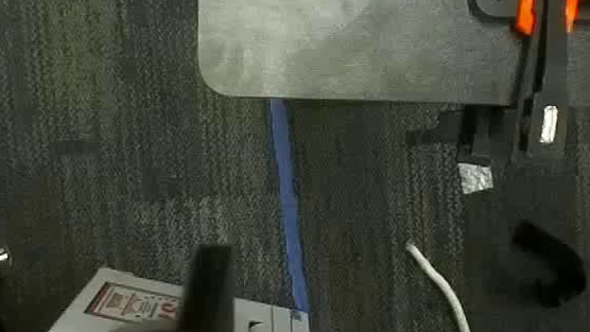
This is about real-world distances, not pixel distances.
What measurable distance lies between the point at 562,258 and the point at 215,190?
530 mm

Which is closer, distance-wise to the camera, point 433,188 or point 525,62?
point 525,62

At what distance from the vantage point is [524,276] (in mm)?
1178

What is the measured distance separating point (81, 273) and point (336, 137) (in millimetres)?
434

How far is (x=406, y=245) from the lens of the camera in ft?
3.84

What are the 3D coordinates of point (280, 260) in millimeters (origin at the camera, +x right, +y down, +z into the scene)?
(-22, 142, 1171)

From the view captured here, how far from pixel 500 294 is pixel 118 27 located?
69.5 centimetres

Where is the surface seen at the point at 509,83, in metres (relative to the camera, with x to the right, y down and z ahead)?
(0.114, -0.044, 0.413)

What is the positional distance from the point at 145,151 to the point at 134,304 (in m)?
0.24

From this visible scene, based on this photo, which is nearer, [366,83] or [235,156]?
[366,83]

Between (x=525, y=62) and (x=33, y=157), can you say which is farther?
(x=33, y=157)

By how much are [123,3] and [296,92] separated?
2.556 ft

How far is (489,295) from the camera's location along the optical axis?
3.872 ft

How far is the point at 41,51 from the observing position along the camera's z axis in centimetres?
113.5

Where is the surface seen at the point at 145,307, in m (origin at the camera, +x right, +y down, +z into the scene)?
(-0.198, 0.187, 1.031)

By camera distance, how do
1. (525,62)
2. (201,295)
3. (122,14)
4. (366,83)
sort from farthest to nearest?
(122,14) → (366,83) → (525,62) → (201,295)

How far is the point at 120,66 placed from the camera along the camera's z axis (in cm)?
113.9

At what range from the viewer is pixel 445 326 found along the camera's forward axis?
3.875 feet

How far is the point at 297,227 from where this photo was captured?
3.829ft

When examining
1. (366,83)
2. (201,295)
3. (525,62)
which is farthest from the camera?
(366,83)

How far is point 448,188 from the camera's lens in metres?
1.17

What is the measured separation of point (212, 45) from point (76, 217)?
807 millimetres

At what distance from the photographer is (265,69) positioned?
41.7 centimetres
